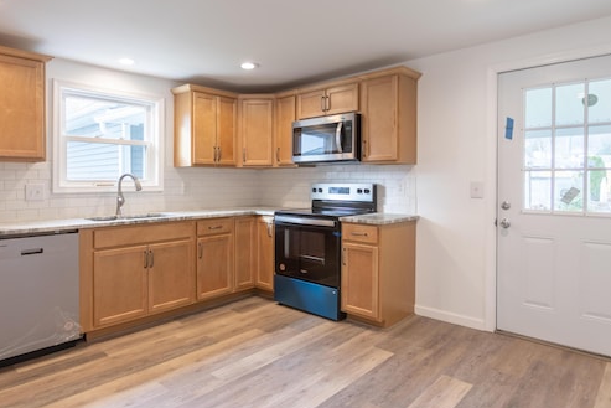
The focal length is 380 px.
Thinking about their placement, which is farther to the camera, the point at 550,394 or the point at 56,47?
the point at 56,47

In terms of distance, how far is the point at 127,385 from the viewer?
2.24 meters

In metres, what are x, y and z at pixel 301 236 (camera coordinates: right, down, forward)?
(-0.05, 0.30, 3.63)

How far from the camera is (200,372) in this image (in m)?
2.43

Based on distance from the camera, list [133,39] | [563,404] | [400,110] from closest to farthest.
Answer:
[563,404]
[133,39]
[400,110]

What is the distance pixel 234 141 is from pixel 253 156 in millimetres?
265

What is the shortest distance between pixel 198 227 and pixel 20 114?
166 centimetres

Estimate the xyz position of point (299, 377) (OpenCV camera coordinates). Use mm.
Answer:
(-47, 1079, 2425)

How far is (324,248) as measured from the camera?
3477 mm

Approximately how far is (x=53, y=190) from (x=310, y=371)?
2.54 meters

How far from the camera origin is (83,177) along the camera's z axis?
3.34 m

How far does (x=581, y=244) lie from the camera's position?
2873mm

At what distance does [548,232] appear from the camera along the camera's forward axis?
3.00 m

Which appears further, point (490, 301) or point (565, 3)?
point (490, 301)

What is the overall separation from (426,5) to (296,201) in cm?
256

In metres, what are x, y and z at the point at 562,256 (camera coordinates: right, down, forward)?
(1.83, 0.37, 2.95)

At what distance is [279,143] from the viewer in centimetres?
420

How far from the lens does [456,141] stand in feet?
11.0

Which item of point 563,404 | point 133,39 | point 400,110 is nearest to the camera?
point 563,404

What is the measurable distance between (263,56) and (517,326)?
300 centimetres

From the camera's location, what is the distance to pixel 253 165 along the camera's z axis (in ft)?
14.0

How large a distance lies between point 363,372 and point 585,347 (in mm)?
1621

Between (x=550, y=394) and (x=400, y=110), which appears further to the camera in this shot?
(x=400, y=110)
